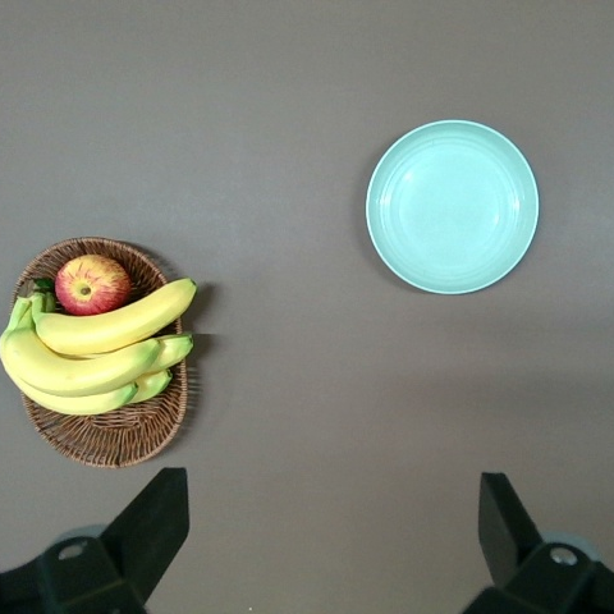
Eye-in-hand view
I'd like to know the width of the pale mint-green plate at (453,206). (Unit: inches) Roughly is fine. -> 8 inches
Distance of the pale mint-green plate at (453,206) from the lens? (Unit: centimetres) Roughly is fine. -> 59 centimetres
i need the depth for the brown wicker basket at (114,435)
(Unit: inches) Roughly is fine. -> 24 inches
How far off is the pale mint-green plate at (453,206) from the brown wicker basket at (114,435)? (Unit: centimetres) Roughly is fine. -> 50 centimetres
